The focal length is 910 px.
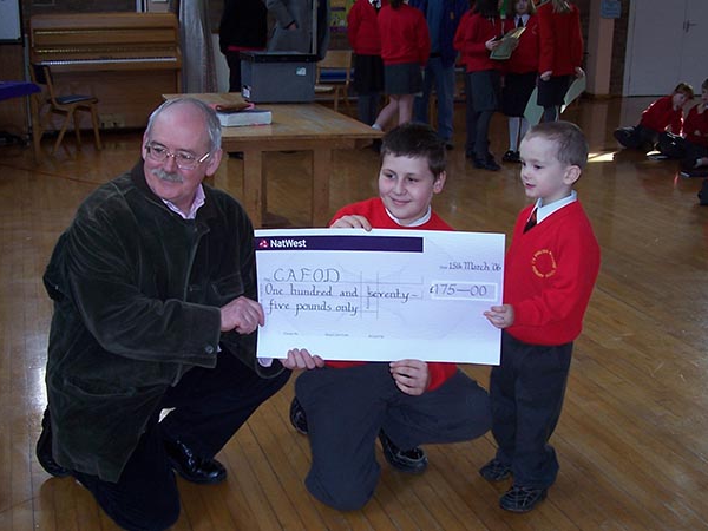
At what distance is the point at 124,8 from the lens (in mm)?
9224

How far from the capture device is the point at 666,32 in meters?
12.5

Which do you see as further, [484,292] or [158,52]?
[158,52]

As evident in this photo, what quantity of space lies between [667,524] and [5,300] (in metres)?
3.03

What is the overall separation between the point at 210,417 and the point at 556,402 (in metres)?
0.97

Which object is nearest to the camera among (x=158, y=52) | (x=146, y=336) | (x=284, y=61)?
(x=146, y=336)

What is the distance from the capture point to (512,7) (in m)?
7.58

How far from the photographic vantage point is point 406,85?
7.53 meters

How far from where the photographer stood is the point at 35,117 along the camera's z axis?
766 cm

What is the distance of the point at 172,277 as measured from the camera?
2276 millimetres

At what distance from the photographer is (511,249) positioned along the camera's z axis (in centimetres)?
253

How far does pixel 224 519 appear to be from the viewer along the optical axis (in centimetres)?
248

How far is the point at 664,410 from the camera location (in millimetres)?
3177

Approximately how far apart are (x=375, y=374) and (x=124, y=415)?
0.72 meters

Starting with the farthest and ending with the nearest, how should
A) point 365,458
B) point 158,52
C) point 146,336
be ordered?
point 158,52
point 365,458
point 146,336

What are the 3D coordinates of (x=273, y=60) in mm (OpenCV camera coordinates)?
(-461, -1167, 5159)

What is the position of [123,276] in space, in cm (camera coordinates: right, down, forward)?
(-55, 3, 216)

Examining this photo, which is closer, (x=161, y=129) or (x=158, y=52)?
(x=161, y=129)

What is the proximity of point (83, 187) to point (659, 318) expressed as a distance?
4235 mm

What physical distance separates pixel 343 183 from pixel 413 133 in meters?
4.34

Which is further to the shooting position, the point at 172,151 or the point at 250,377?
the point at 250,377

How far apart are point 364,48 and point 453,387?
5.63 meters

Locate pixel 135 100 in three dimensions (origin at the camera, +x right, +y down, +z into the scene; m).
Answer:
(-2.17, -1.63, 8.92)
